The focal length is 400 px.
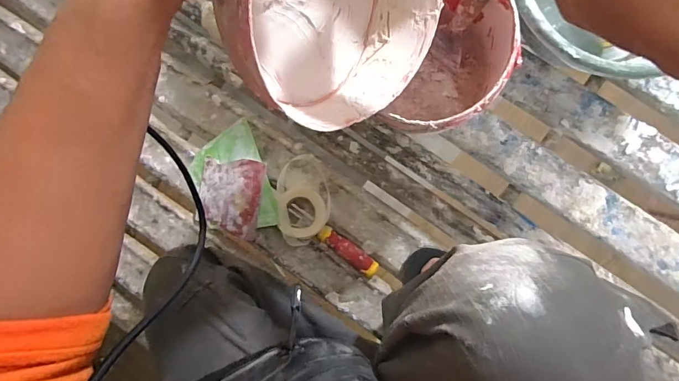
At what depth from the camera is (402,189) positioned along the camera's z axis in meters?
0.602

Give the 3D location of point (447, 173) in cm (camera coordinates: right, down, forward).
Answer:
(15.7, -2.6, 57.5)

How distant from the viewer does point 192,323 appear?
1.634 feet

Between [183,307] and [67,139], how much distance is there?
1.189 ft

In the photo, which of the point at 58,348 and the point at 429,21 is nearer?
the point at 58,348

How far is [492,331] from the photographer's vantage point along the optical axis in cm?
18.6

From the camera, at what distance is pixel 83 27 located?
0.178m

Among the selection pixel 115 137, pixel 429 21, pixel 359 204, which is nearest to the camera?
pixel 115 137

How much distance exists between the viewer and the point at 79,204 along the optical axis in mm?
201

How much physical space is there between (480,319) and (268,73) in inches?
9.48

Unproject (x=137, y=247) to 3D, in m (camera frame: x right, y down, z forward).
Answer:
(-0.343, 0.096, 0.692)

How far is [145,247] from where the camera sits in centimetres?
69.6

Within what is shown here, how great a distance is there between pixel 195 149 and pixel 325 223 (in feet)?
0.832

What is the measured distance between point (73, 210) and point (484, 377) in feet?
0.693

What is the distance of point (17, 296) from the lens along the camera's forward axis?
0.630ft

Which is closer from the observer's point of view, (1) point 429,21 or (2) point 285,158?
(1) point 429,21

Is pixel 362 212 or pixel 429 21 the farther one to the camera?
pixel 362 212

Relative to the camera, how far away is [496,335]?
0.604ft

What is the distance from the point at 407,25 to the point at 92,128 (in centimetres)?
29.9

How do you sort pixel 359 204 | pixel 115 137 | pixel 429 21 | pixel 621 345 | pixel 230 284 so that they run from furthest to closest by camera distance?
pixel 359 204
pixel 230 284
pixel 429 21
pixel 115 137
pixel 621 345

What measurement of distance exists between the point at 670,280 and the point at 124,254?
83.3 cm

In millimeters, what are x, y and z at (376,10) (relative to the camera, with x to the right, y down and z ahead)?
(38, -181, 396)

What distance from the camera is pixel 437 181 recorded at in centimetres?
58.1
